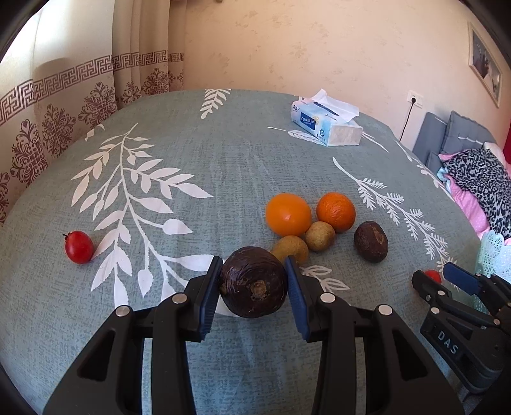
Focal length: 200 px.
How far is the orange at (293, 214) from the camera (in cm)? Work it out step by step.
Real size ≈ 3.7 cm
Endpoints: (265, 214), (311, 214)
Apparent size = 311 − 265 = 46 px
Depth = focal length × real size ÷ apparent size = 200 × 3.7 ÷ 46 = 16.1 cm
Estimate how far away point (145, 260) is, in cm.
13.8
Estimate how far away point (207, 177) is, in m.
0.218
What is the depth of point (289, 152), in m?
0.271
